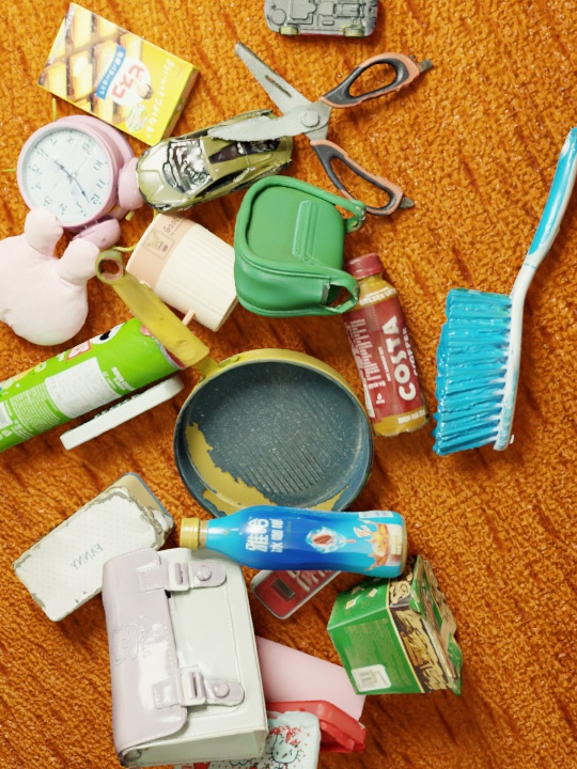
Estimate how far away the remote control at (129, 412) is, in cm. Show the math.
Opposite edges: (62, 443), (182, 382)
True size across the view ≈ 14.0 cm
Size in the image = √((182 - 62)² + (443 - 382)²) = 135 px
Focal length ≈ 980 px
Depth = focal length · true size / size in the image = 980 · 14.0 / 135 = 101.6 cm
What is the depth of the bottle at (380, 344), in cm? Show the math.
Opposite edges: (358, 257), (403, 433)
True size across the view ≈ 17.6 cm
Size in the image = √((403 - 358)² + (433 - 257)²) = 182 px
Depth = focal length · true size / size in the image = 980 · 17.6 / 182 = 94.8 cm
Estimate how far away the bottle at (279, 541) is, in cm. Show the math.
Opposite edges: (179, 534), (406, 545)
True size across the view ≈ 22.3 cm
Size in the image = √((406 - 179)² + (545 - 534)²) = 227 px
Depth = focal length · true size / size in the image = 980 · 22.3 / 227 = 96.3 cm
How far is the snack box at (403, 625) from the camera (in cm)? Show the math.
Opposite edges: (418, 555), (418, 693)
True size across the view ≈ 13.8 cm
Size in the image = 693 - 555 = 138 px
Depth = focal length · true size / size in the image = 980 · 13.8 / 138 = 98.0 cm
